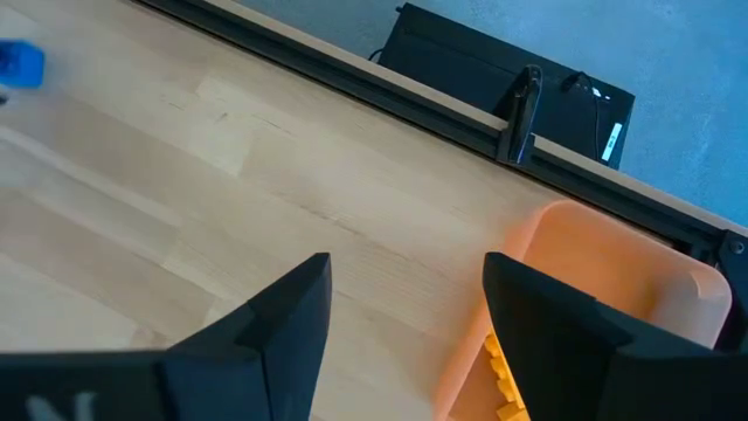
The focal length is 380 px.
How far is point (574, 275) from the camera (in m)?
0.298
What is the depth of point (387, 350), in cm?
30.1
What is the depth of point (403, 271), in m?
0.307
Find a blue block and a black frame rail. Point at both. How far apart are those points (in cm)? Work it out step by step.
Blue block: pixel (21, 57), depth ≈ 31.6 cm
Black frame rail: pixel (713, 244), depth ≈ 28.7 cm
Gap in the image plane ≈ 58.0 cm
Depth gap = 31.6 − 28.7 = 2.9 cm
Straight-line distance = √(gap in the image plane² + depth gap²) = √(58.0² + 2.9²) = 58.1 cm
